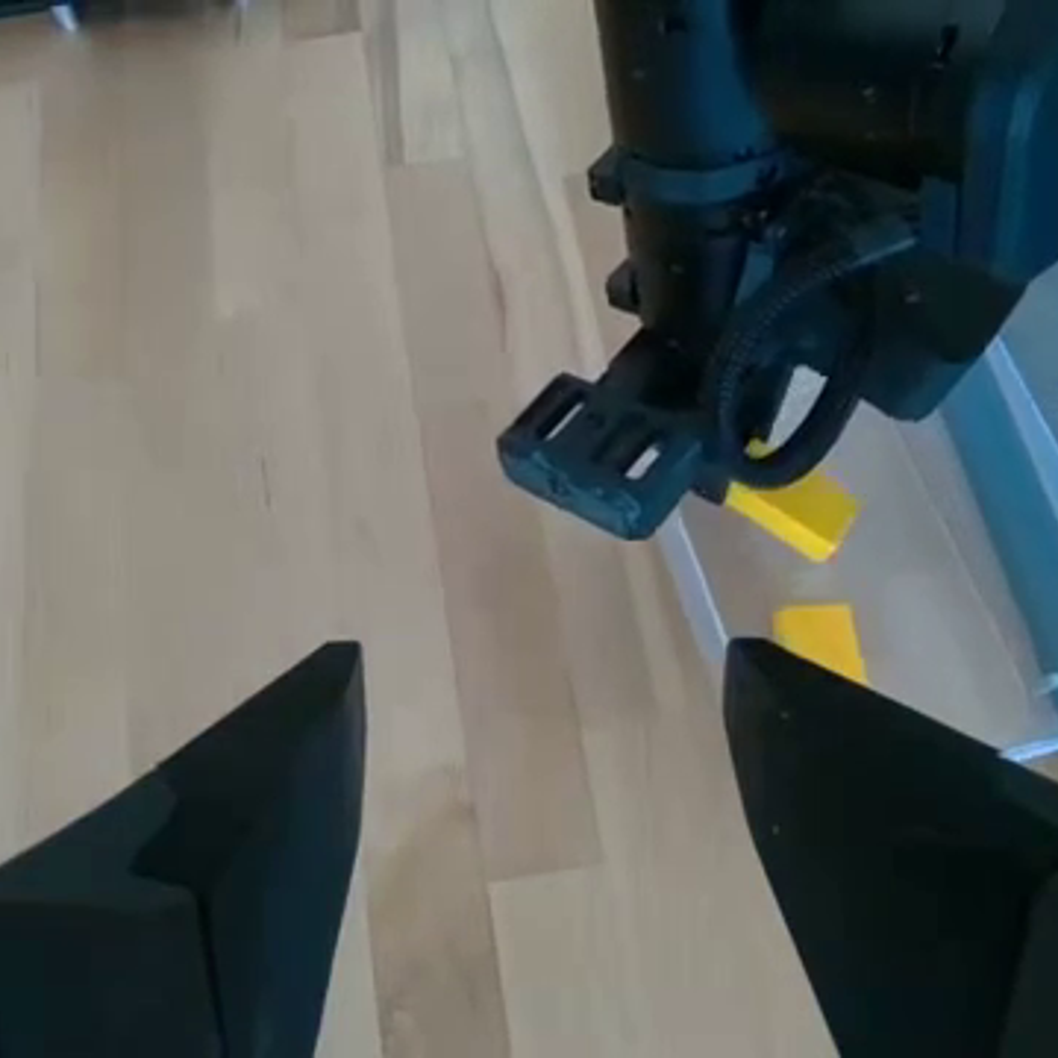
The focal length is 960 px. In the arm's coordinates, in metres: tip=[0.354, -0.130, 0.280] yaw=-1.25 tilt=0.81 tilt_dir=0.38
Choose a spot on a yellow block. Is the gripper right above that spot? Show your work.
Yellow block: at (830, 512)
Going straight down, the gripper lands at: (533, 902)
Offset right in the image ≈ 0.117 m
Offset up in the image ≈ 0.135 m
Image right, in the arm's axes = (cos(yaw), sin(yaw)) = (cos(-1.25), sin(-1.25)) = (0.315, -0.949)
Image up, in the arm's axes = (-sin(yaw), cos(yaw)) = (0.949, 0.315)
Move = offset right · image right + offset up · image up = 0.117 · (0.315, -0.949) + 0.135 · (0.949, 0.315) = (0.165, -0.069) m
New position = tip + move = (0.354, -0.130) + (0.165, -0.069) = (0.519, -0.199) m
Length of the move = √(0.165² + (-0.069)²) = 0.179 m
Lined up (within 0.02 m)? 0.179 ≥ 0.02, so no
